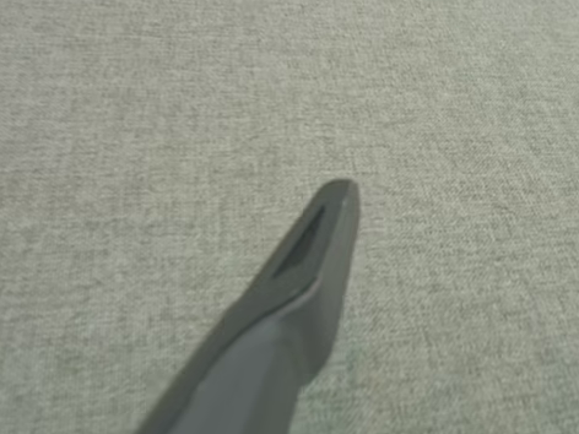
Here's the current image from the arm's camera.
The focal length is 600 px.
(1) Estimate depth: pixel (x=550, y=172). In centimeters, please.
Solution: 16.2 cm.
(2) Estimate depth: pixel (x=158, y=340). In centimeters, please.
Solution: 13.0 cm.
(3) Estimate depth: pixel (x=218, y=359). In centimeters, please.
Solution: 7.7 cm.
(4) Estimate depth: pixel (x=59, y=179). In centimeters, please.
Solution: 15.5 cm.
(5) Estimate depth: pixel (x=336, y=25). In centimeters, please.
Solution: 20.5 cm.
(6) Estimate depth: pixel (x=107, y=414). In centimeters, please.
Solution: 12.1 cm.
